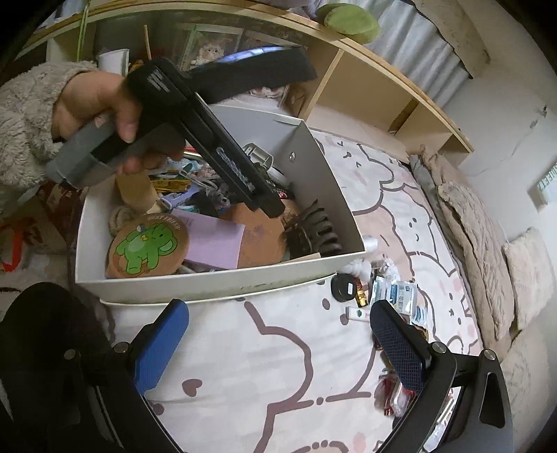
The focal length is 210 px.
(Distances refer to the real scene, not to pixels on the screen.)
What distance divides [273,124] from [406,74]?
91.0cm

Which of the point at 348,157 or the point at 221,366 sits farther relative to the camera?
the point at 348,157

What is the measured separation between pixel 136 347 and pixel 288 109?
2.142 ft

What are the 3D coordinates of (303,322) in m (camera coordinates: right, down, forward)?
(0.033, 0.121, 0.299)

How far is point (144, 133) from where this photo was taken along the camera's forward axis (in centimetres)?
9.9

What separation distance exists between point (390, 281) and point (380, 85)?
0.823 metres

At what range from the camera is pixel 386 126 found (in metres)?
0.891

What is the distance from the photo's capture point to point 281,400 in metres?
0.226

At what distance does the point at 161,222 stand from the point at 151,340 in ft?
0.587

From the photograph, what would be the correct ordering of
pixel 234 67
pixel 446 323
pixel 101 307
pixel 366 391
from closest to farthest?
pixel 234 67 < pixel 101 307 < pixel 366 391 < pixel 446 323

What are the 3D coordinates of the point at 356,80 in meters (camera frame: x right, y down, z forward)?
(0.302, -0.637, 0.646)

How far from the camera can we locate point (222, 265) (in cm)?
22.1

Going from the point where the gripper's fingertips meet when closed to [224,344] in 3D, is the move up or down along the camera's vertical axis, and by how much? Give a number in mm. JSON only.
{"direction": "down", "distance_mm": 92}

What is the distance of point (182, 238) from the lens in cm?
20.6

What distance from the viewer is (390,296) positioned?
369 millimetres

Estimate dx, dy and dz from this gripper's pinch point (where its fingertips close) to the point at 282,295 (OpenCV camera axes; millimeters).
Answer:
(1, 44, 177)

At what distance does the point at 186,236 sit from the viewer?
208 mm

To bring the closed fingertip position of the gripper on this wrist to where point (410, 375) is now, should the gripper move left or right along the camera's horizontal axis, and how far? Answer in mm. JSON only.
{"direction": "right", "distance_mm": 51}

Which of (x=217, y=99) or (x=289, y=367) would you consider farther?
(x=289, y=367)

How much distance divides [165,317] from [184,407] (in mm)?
197

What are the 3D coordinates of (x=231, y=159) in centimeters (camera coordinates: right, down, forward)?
(-3.1, -5.0, 12.5)

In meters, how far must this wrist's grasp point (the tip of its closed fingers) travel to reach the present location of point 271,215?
0.095

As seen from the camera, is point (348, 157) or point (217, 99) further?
point (348, 157)

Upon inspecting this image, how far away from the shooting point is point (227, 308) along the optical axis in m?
0.262

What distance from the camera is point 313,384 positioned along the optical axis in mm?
253

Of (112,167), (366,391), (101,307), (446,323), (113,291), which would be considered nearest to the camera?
(112,167)

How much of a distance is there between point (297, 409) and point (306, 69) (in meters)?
0.364
